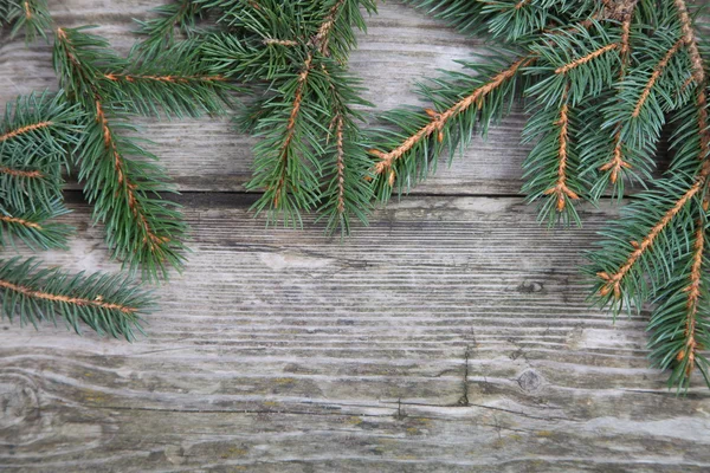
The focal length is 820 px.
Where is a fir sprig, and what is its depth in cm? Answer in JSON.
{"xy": [121, 154], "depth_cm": 50.1}
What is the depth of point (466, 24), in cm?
52.5
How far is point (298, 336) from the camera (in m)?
0.534
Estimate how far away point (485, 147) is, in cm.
53.7
